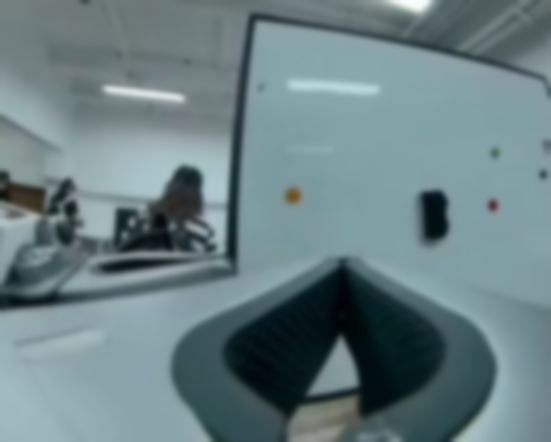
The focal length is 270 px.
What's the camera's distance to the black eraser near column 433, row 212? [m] Depth: 0.58 meters.
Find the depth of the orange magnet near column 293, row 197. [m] I'd estimate 0.59 meters.
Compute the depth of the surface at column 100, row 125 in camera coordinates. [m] It's roughly 4.85 meters from the lens.
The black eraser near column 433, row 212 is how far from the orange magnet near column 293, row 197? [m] Looks like 0.34 meters.
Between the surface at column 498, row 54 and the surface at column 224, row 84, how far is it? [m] Approximately 4.41 meters.
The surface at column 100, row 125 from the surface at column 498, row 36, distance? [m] It comes to 6.57 meters.
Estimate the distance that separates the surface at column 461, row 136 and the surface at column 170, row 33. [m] About 4.05 meters.
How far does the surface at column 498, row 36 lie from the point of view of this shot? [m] Somewhere near 1.55 meters.
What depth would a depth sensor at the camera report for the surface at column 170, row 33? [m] The surface at column 170, row 33 sits about 3.17 meters away.
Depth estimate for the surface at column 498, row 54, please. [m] 1.98 meters.
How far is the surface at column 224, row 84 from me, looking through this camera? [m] About 4.44 meters from the camera.
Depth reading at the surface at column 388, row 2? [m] The depth is 2.22 meters.
